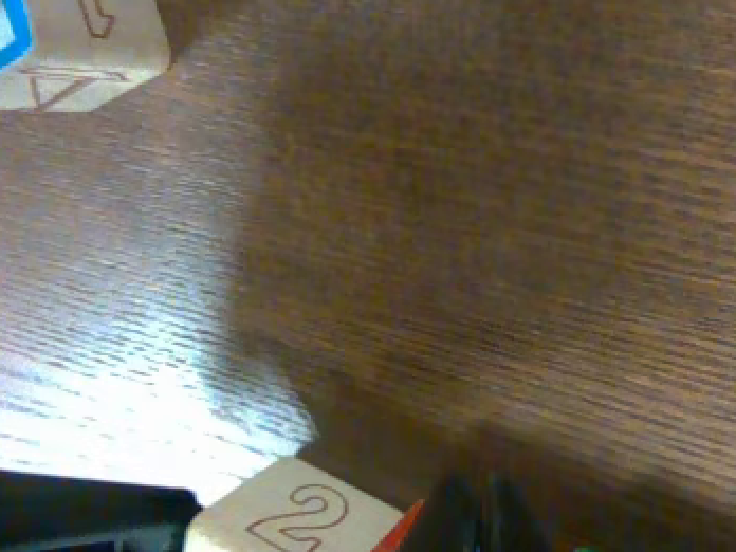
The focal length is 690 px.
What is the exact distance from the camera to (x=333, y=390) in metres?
0.145

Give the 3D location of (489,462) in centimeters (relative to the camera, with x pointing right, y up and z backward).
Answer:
(2.3, -3.5, -12.9)

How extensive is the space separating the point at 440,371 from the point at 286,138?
5.5 centimetres

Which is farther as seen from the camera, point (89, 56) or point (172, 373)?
point (172, 373)

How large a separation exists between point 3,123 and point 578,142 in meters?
0.144

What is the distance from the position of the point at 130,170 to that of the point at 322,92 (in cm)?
5.4

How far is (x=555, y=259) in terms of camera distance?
0.378 ft

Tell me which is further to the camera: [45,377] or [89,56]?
[45,377]

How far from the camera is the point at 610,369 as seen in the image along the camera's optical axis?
4.47 inches

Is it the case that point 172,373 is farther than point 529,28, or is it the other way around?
point 172,373

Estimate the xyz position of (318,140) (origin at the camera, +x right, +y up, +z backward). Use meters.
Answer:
(-0.009, 0.026, -0.136)

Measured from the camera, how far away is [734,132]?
0.317ft

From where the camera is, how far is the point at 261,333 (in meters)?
0.152

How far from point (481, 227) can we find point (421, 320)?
2.2cm

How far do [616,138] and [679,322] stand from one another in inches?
1.25

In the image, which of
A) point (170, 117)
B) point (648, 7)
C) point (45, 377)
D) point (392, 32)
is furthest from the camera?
point (45, 377)

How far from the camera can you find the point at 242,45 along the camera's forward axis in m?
0.141

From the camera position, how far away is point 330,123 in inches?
5.26

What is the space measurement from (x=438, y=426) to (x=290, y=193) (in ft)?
0.179

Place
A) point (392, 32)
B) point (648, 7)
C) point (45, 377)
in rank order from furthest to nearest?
1. point (45, 377)
2. point (392, 32)
3. point (648, 7)

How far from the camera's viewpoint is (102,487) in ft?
0.426

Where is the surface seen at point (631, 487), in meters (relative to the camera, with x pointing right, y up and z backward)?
(0.046, -0.037, -0.115)

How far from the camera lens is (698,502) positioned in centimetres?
11.0
